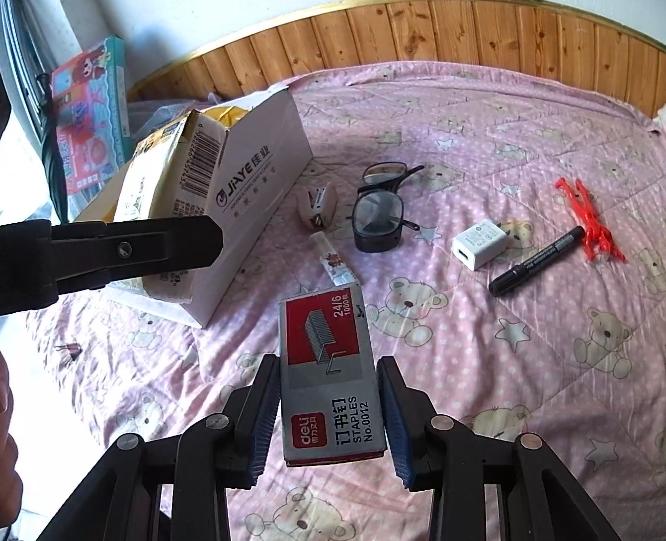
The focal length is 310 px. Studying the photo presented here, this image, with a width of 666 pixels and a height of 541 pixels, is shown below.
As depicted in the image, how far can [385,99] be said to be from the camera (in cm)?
55.3

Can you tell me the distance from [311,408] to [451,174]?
1.077ft

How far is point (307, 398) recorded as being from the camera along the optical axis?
0.350ft

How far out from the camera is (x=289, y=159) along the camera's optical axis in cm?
38.8

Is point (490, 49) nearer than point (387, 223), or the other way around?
point (387, 223)

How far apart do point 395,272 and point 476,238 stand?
7.9 centimetres

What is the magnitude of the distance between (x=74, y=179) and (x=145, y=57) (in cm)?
48.1

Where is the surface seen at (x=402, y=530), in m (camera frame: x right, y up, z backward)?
(0.043, -0.153, -0.129)

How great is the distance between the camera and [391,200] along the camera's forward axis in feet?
0.980

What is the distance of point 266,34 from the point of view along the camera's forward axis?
1.972 ft

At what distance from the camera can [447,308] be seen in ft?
0.758

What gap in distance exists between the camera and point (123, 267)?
0.078m

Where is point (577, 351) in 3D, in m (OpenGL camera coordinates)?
(0.188, -0.059, -0.173)

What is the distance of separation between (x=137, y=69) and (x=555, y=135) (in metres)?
1.246

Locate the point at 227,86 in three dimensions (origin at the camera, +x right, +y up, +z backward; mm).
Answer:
(-311, 555, -763)

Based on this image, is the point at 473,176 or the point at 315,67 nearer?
the point at 473,176

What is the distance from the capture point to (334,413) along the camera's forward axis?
0.332 ft

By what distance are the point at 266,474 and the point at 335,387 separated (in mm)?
127

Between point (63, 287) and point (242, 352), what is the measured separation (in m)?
0.201

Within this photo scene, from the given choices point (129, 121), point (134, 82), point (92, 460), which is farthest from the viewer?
point (134, 82)

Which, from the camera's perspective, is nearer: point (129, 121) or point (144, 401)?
point (144, 401)

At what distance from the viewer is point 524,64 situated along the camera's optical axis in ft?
1.471

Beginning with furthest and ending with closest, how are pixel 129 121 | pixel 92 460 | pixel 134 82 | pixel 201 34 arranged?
1. pixel 134 82
2. pixel 129 121
3. pixel 201 34
4. pixel 92 460
